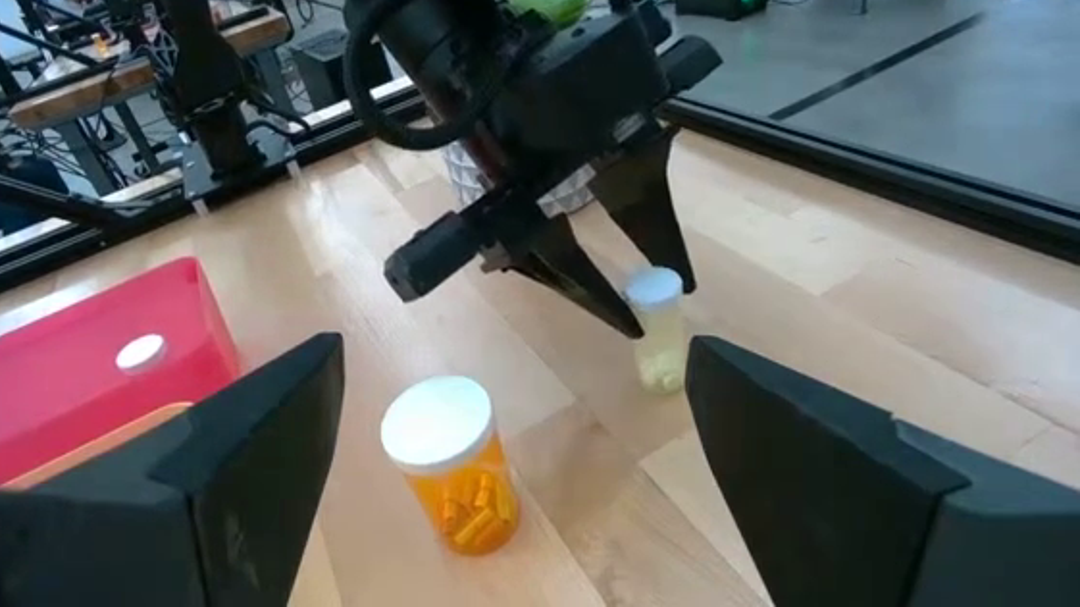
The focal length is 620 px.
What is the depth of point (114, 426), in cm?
32.5
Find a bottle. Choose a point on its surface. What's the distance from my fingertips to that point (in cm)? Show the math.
Where the fingertips would meet: at (521, 363), depth ≈ 10.9 cm
Bottle: at (657, 326), depth ≈ 29.2 cm
Ahead = object depth − fingertip depth = 29.2 − 10.9 = 18.3 cm
Right of the fingertips ≈ 8.2 cm
Down from the fingertips ≈ 1.4 cm
Straight-line distance = √(ahead² + right² + down²) = √(18.3² + 8.2² + 1.4²) = 20.1 cm
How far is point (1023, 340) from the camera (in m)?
0.278
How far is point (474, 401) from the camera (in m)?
0.244
